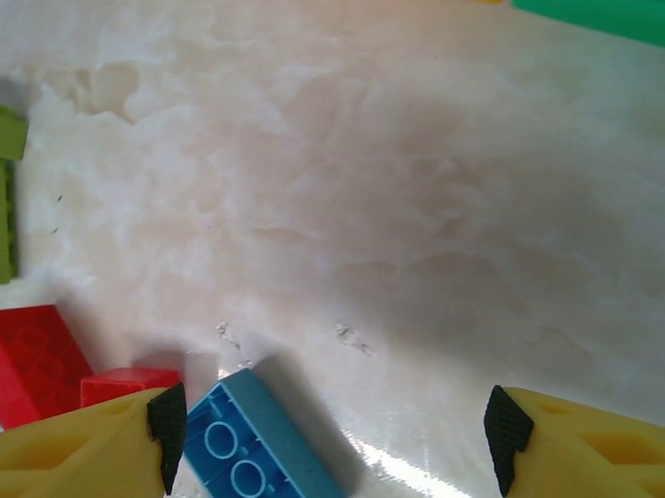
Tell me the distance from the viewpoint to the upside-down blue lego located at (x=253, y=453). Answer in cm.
I'd estimate 15 cm.
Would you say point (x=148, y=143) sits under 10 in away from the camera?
Yep
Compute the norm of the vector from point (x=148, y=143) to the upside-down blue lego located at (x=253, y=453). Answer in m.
They're about 0.14 m apart.
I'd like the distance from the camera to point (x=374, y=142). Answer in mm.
I'd estimate 153 mm.
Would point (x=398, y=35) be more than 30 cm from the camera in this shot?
Nope
